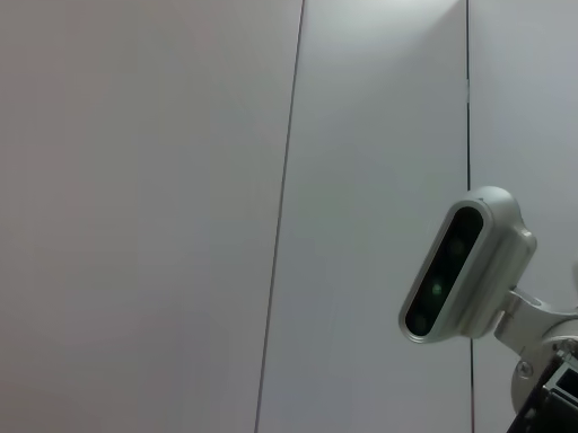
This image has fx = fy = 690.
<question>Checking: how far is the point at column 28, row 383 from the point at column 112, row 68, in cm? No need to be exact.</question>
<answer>26 cm or so.</answer>
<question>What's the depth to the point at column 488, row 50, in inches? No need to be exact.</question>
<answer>46 in from the camera.</answer>
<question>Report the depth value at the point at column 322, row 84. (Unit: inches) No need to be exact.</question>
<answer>Around 32 in.</answer>
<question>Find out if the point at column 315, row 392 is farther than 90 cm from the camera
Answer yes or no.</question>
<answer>no</answer>
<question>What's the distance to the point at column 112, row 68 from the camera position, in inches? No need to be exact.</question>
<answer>Roughly 23 in.</answer>
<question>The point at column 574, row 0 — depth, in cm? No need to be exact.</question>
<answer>Roughly 108 cm.</answer>
